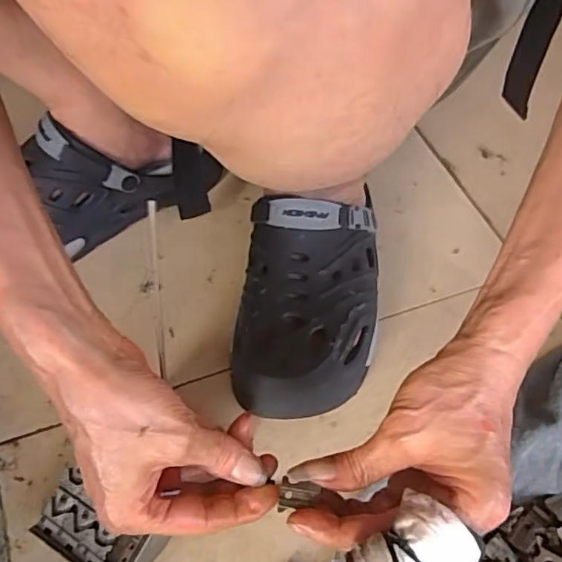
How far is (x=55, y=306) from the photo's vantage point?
0.890 ft

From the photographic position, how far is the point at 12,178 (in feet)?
0.973

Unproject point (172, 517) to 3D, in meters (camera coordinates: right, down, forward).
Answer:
(-0.056, 0.124, 0.271)

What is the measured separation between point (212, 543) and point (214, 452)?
5.61 inches

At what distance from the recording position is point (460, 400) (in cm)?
26.9

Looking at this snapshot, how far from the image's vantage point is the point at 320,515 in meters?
0.270

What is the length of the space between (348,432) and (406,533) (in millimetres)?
200

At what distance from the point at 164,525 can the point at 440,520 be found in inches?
5.39

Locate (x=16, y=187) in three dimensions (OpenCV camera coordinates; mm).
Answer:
(-135, -43, 296)

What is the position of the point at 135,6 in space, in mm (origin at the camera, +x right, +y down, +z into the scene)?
(-28, -51, 120)

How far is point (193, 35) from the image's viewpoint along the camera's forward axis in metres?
0.123

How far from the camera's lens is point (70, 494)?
36.8 cm

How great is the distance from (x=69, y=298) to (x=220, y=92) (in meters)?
0.179

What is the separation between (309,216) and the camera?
447 millimetres

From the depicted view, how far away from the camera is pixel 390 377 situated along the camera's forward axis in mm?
472

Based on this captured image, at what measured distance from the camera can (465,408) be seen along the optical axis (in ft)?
0.875
